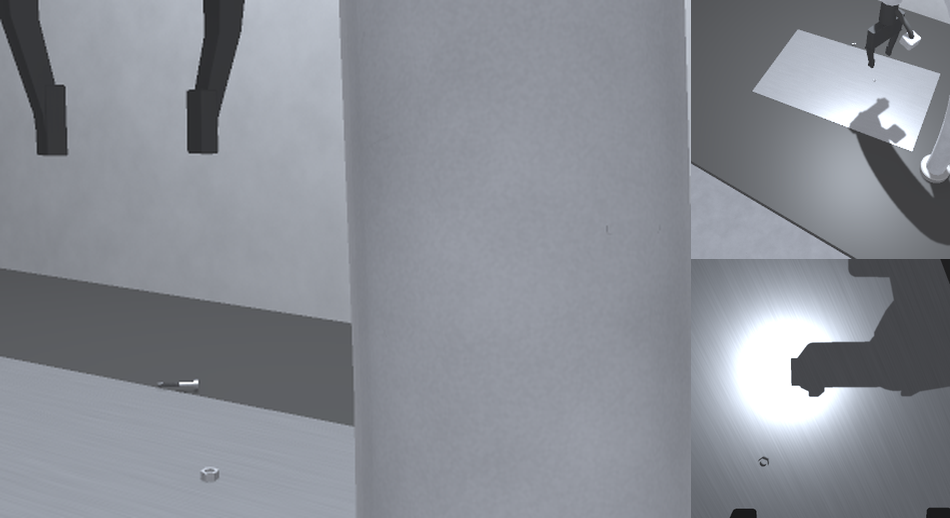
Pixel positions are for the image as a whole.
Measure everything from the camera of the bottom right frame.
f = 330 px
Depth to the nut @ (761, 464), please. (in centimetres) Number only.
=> 33.0
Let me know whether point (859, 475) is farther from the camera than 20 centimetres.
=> Yes.
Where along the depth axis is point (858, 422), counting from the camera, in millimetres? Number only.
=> 324
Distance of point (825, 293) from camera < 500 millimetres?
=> Yes.
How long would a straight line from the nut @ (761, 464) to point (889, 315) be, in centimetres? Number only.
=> 19.4
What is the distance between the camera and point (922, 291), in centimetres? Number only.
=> 30.1
